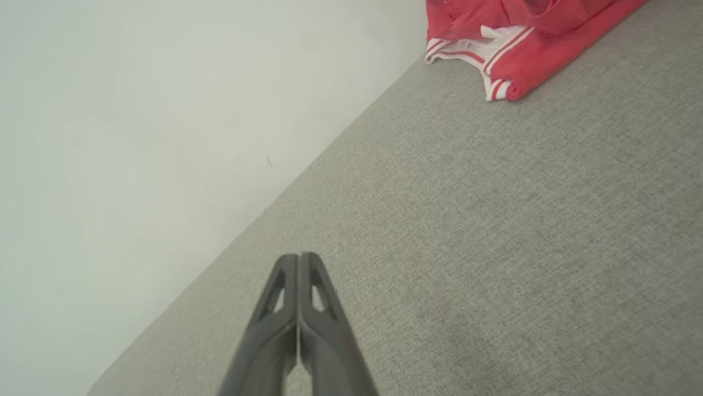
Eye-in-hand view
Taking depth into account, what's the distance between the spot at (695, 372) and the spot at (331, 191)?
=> 283 mm
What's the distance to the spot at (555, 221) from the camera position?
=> 186 mm
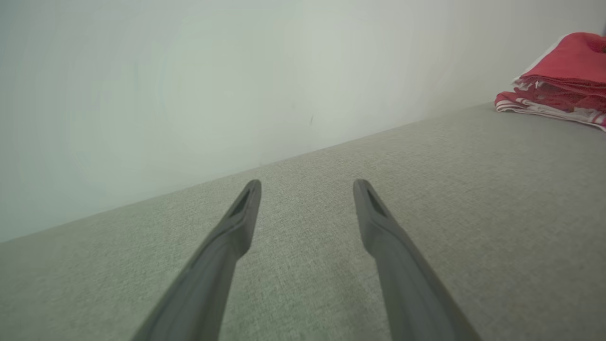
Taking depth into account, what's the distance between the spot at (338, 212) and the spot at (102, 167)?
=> 403 mm
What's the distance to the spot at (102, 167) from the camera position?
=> 371 mm
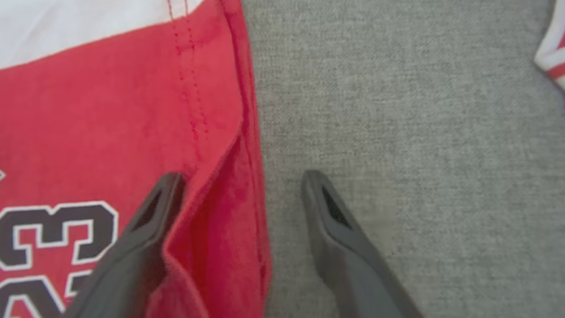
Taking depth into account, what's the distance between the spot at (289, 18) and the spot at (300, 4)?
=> 7 mm
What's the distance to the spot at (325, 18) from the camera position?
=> 118 mm
